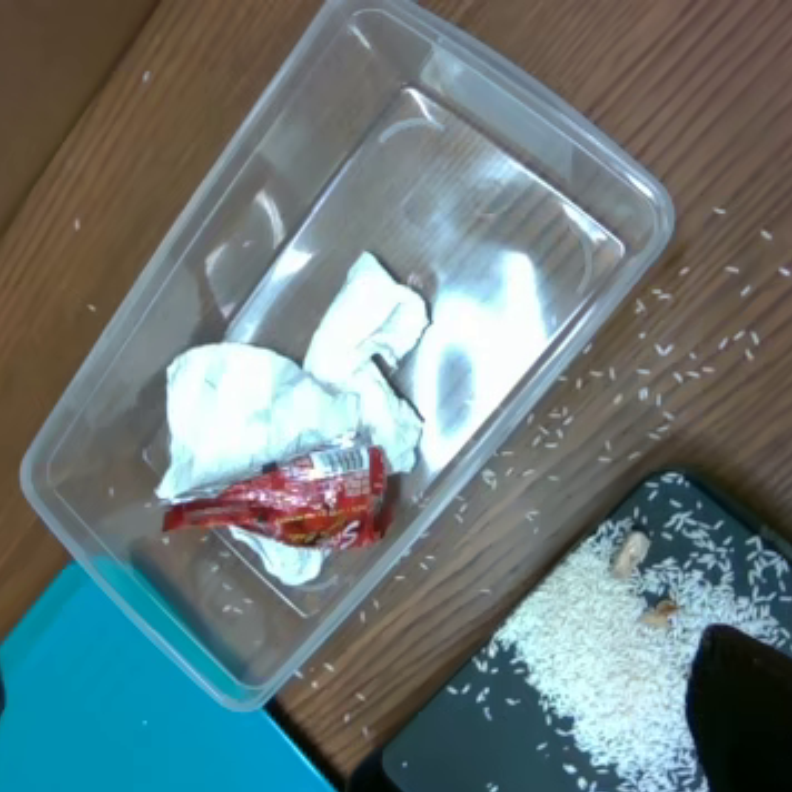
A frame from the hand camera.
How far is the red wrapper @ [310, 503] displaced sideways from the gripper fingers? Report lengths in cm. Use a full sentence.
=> The lateral move that lines the hand up with the red wrapper @ [310, 503] is 1.9 centimetres left.
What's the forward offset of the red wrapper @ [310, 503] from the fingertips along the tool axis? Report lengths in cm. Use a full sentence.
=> Measured along the approach axis, the fingertips are short of the red wrapper @ [310, 503] by 27.9 centimetres.
